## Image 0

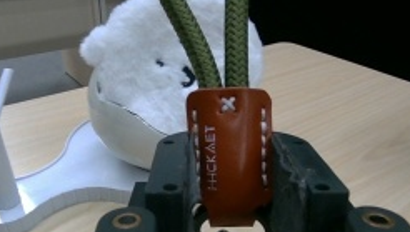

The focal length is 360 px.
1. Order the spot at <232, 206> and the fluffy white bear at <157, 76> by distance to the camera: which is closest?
spot at <232, 206>
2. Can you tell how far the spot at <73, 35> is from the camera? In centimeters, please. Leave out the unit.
160.8
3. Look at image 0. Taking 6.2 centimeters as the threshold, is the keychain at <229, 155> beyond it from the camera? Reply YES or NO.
YES
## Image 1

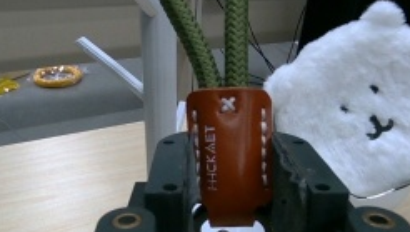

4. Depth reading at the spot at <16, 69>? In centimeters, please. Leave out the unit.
141.2
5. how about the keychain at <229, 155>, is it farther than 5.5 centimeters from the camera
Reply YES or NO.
YES
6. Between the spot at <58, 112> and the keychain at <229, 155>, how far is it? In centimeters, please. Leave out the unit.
182.0
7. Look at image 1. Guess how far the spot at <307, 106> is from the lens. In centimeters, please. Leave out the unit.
26.1
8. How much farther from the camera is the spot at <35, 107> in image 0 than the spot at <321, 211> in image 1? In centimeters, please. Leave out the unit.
39.1
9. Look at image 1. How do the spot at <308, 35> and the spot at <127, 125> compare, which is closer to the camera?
spot at <127, 125>
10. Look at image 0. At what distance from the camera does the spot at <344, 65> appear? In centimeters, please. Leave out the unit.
66.3
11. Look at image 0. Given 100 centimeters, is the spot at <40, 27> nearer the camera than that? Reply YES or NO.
NO
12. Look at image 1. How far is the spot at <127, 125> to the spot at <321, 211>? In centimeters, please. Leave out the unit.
40.5
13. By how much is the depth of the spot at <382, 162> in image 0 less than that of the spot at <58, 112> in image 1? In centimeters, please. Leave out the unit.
137.7
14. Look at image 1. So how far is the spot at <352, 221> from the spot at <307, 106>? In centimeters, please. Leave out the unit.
19.8
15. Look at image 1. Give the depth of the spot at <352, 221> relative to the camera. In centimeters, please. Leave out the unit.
7.0
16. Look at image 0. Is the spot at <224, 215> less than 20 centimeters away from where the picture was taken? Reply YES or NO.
YES
